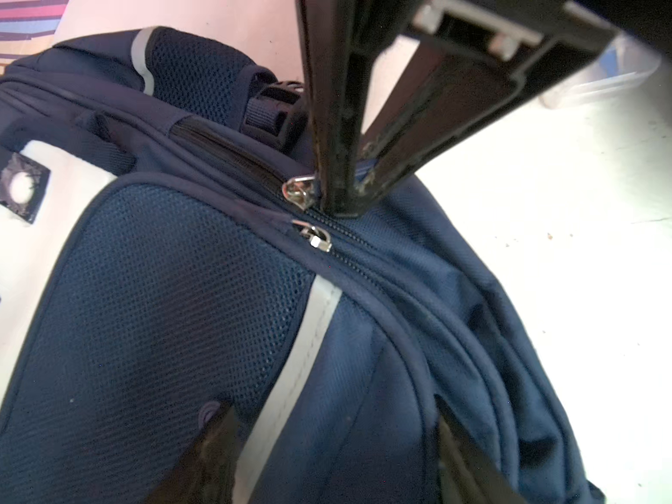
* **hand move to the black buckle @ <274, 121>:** Left 20 mm, up 79 mm, forward 88 mm
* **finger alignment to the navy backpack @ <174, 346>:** Left 53 mm, up 12 mm
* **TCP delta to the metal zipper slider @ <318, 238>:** Right 0 mm, up 47 mm, forward 32 mm
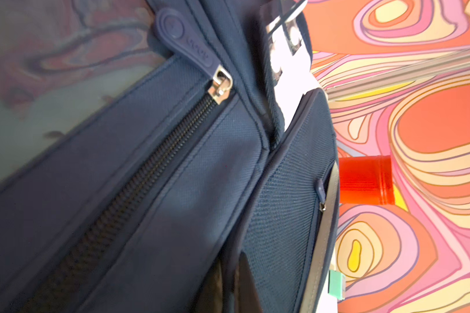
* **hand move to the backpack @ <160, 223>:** Left 22 mm, up 35 mm, back 8 mm
